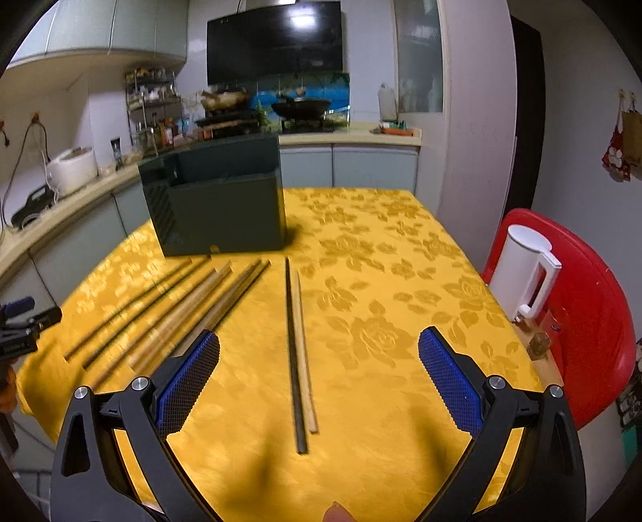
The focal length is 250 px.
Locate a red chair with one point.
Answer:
(594, 321)

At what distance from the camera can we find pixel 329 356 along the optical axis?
209 mm

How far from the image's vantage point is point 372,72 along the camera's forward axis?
1.180 metres

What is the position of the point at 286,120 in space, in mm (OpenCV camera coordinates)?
(-177, -787, 1187)

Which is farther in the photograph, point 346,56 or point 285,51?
point 346,56

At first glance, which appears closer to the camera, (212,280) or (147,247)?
(212,280)

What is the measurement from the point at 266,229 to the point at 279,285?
0.090 meters

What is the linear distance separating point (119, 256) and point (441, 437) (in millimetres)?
566

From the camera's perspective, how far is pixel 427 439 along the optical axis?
0.444ft

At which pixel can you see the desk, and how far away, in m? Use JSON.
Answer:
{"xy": [401, 249], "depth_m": 0.356}

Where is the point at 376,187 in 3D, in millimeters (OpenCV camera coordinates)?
(261, -349, 1073)

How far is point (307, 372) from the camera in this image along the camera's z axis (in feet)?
0.641

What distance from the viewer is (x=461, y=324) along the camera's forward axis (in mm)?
227

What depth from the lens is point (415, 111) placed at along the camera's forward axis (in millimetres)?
976

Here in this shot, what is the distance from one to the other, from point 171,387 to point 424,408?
0.177 m

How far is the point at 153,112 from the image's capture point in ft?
3.472

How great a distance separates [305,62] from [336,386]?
155.8cm

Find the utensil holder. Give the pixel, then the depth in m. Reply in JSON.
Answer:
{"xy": [225, 209], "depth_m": 0.317}

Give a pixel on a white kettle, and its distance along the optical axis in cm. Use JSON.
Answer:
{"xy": [522, 277], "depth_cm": 44.3}

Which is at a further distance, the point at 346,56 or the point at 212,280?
the point at 346,56

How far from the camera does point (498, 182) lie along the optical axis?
72.5cm
